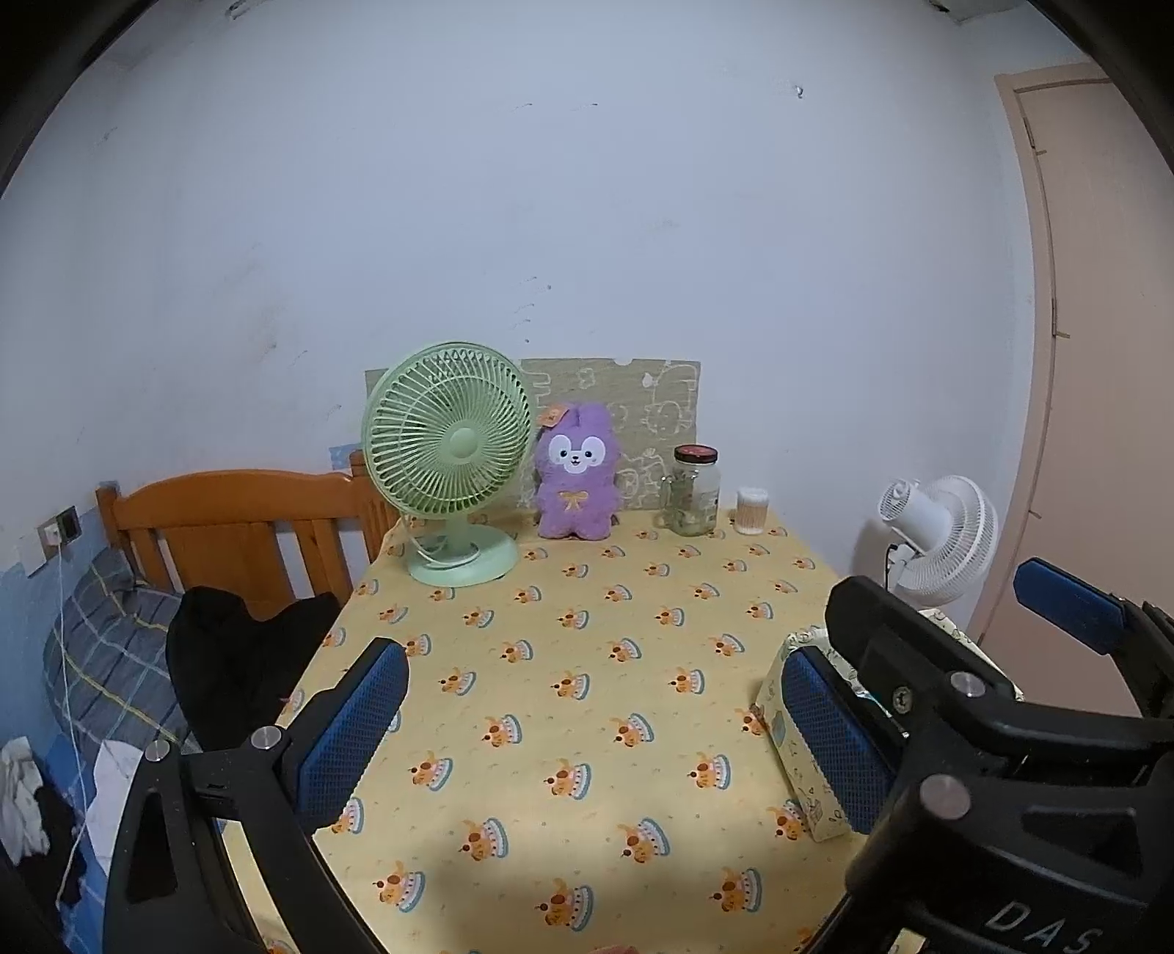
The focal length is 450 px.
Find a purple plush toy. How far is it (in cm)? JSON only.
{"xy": [577, 455], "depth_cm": 71.3}
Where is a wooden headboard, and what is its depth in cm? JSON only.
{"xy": [213, 521], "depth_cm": 73.0}
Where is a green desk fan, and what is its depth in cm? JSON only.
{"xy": [446, 419], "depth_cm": 48.1}
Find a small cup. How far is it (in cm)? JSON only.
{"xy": [752, 498], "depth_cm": 72.7}
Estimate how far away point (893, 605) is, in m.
0.078
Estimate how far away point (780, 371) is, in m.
0.773
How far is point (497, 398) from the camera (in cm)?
51.1
